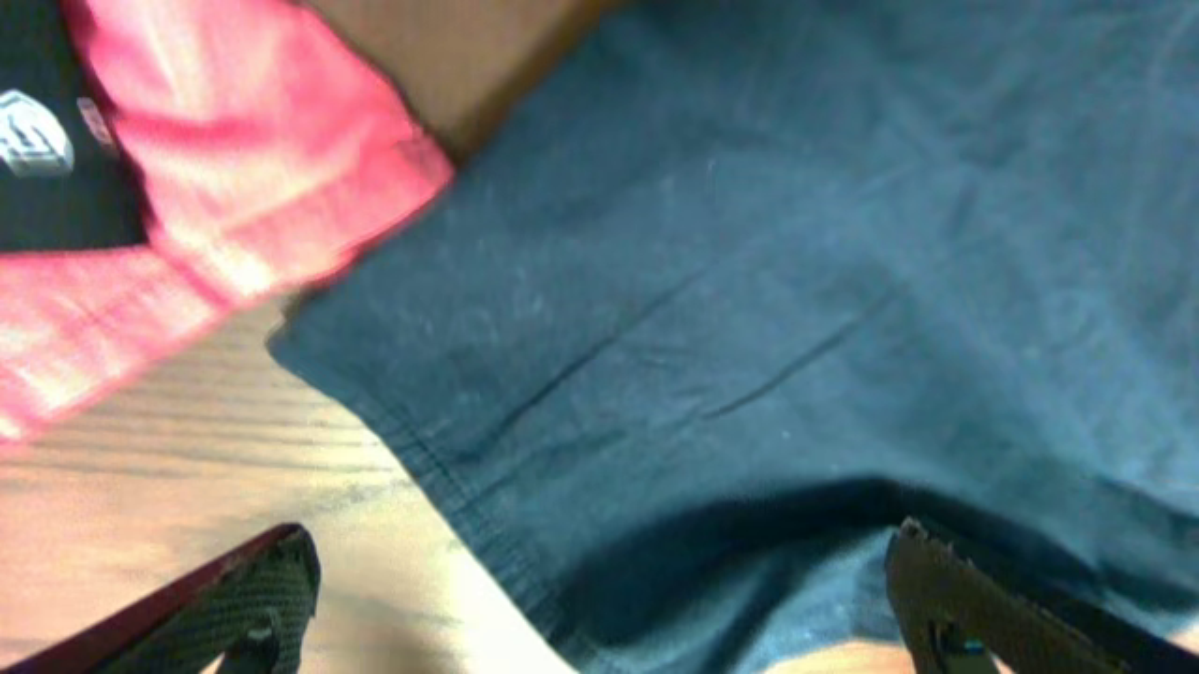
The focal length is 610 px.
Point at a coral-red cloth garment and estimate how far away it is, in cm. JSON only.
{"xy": [285, 158], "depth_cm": 17.4}
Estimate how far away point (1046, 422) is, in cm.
25.7
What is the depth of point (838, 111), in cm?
20.4
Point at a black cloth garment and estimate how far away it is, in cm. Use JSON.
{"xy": [68, 188], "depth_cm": 16.3}
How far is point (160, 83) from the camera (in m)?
0.163
